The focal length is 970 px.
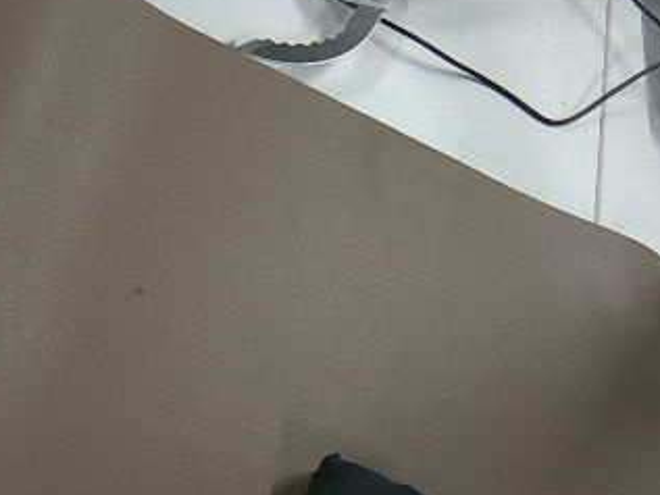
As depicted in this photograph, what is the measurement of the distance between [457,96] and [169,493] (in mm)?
366

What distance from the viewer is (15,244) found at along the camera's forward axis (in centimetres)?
31.5

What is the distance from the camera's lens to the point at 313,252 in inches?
14.73

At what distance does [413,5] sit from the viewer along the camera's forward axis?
24.27 inches

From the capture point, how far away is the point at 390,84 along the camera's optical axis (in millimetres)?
580

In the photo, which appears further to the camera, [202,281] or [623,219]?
[623,219]

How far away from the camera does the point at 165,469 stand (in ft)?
1.022

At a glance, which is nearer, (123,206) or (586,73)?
(123,206)

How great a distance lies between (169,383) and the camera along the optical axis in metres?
0.324

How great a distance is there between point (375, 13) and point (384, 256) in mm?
220

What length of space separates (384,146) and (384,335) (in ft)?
0.278

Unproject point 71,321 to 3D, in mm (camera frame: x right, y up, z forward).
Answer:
(-86, -24, 314)

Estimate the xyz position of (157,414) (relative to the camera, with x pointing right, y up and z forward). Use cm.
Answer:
(-5.8, -5.6, 31.7)

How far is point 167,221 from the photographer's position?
347mm

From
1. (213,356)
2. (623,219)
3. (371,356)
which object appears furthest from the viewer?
(623,219)

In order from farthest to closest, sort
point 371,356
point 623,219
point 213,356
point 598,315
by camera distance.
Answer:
point 623,219 → point 598,315 → point 371,356 → point 213,356

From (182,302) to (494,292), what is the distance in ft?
0.465

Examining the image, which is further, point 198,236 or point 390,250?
point 390,250

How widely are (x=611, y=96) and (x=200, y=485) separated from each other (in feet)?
1.468

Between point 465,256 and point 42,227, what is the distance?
178 mm

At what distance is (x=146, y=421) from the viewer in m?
0.315

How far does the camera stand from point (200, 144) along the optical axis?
367mm

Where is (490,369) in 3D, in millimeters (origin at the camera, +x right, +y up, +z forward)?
(64, -49, 396)
